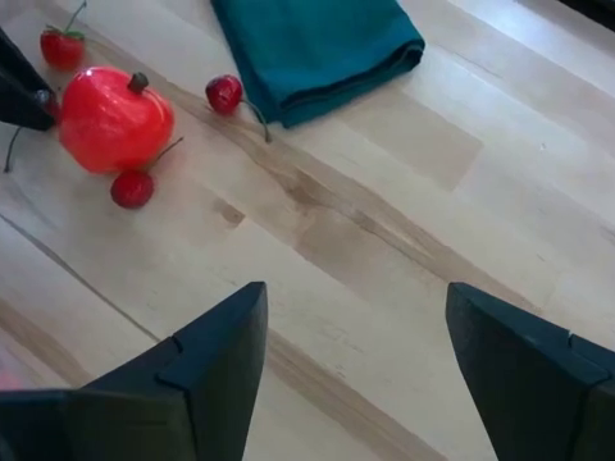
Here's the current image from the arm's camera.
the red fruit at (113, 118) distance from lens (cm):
22.3
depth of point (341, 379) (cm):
22.9
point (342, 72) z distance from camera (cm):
26.8
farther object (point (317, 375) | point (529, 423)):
point (317, 375)
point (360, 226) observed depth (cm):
25.3
